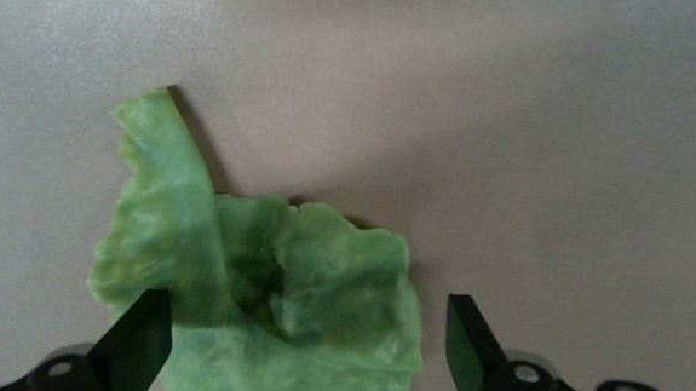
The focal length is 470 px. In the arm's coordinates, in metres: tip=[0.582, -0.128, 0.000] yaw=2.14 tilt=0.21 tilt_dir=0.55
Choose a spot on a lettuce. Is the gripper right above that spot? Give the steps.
Lettuce: pixel (295, 312)
Going straight down, the gripper lands at: (309, 316)
Offset right in the picture ≈ -0.004 m
Offset up in the picture ≈ 0.005 m
Picture right, in the arm's axes = (cos(yaw), sin(yaw)) = (cos(2.14), sin(2.14)) = (-0.539, 0.842)
Picture up, in the arm's axes = (-sin(yaw), cos(yaw)) = (-0.842, -0.539)
Move = offset right × picture right + offset up × picture up = -0.004 × (-0.539, 0.842) + 0.005 × (-0.842, -0.539) = (-0.002, -0.006) m
Target = tip + move = (0.582, -0.128) + (-0.002, -0.006) = (0.580, -0.134) m
Distance to move = √((-0.002)² + (-0.006)²) = 0.006 m
Lined up (within 0.02 m)? 0.006 < 0.02, so yes
